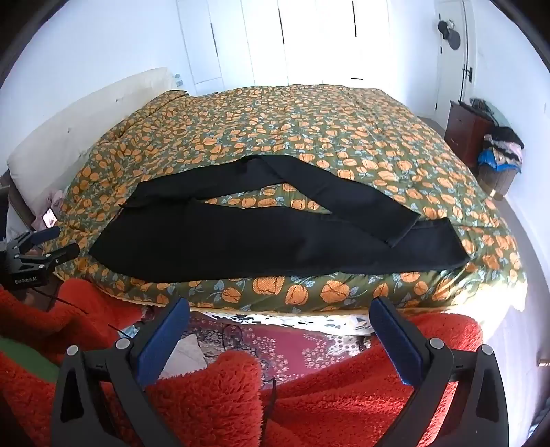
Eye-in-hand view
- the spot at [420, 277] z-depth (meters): 0.295
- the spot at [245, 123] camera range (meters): 0.877
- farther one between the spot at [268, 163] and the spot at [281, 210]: spot at [268, 163]
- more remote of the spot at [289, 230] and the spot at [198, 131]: spot at [198, 131]
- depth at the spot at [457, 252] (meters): 0.297
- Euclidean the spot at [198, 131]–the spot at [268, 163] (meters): 0.665
